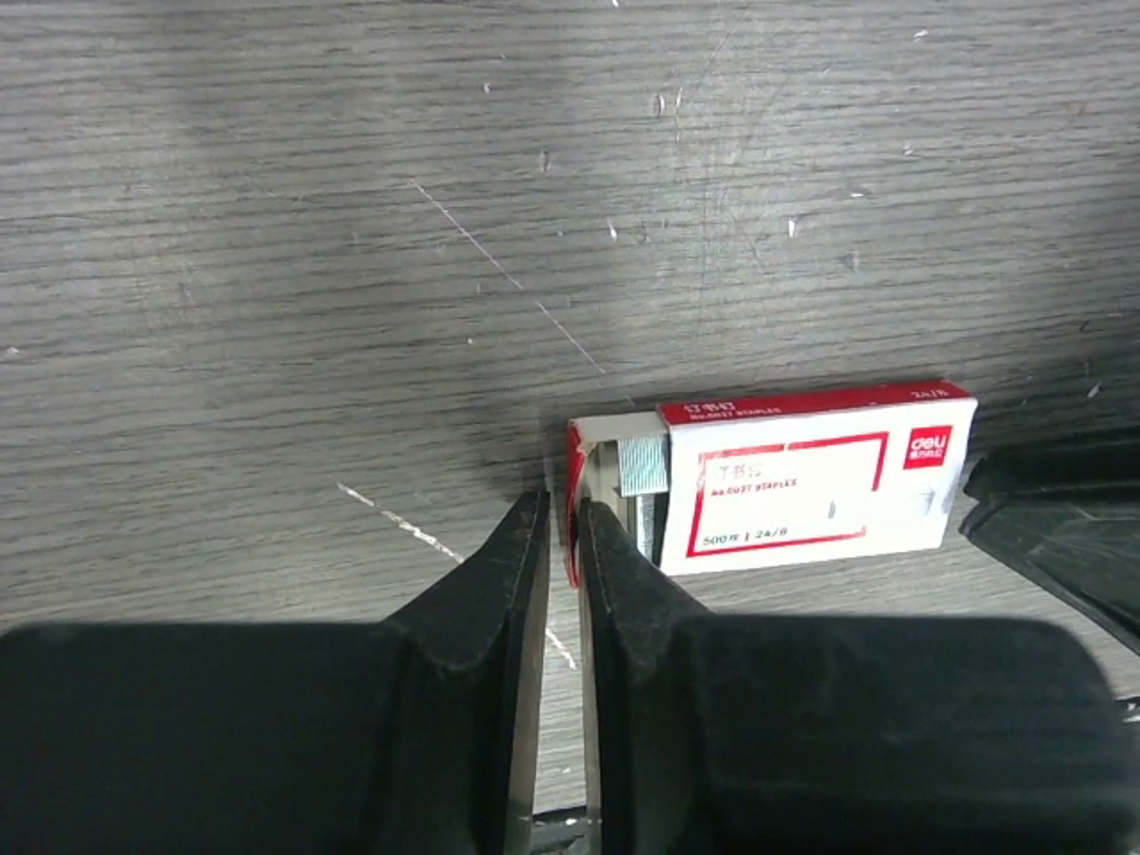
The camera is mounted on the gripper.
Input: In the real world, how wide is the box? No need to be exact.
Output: 0.04 m
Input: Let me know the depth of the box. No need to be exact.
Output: 0.15 m
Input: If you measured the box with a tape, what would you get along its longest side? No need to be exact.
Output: 0.09 m
